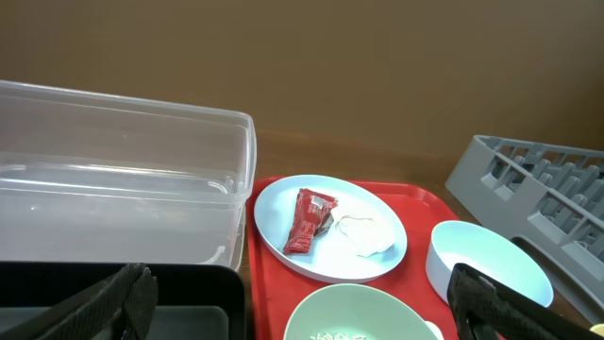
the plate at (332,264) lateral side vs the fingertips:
right
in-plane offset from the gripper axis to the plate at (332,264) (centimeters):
3.2 to the right, 16.1 down
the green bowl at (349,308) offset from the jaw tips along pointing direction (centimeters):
11.4
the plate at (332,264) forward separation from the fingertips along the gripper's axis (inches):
7.0
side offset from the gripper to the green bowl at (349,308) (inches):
1.6 to the right
